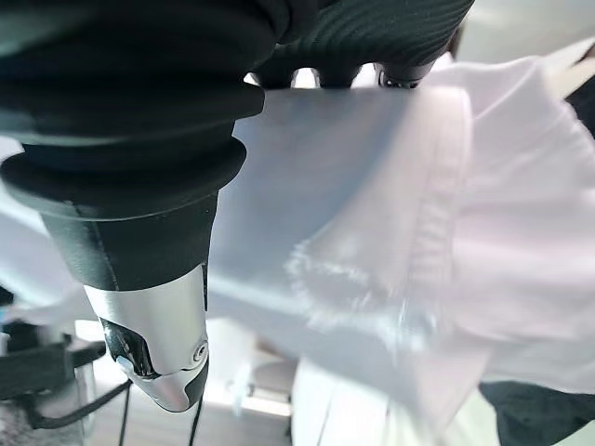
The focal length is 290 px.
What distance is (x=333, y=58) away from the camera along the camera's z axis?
0.084 meters

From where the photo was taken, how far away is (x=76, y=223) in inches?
3.20

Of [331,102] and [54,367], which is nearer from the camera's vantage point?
[331,102]

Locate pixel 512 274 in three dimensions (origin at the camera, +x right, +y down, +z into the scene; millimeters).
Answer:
(106, 18, 138)

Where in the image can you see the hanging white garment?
(390,232)

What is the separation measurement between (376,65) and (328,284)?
0.250ft

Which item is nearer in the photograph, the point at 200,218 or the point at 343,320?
the point at 200,218

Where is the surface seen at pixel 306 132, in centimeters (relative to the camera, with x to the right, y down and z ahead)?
(0.7, -3.9, 11.0)

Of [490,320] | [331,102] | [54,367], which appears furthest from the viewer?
[54,367]

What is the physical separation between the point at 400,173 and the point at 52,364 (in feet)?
0.879

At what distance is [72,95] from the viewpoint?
0.131 ft

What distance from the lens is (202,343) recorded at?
0.152 metres

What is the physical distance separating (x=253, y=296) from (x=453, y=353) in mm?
88

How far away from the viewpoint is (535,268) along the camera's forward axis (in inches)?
5.48

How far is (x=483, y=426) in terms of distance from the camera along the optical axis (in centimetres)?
44.3

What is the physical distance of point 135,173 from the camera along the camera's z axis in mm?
53

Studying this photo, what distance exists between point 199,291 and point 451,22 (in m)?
0.127

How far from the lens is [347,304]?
0.376 ft
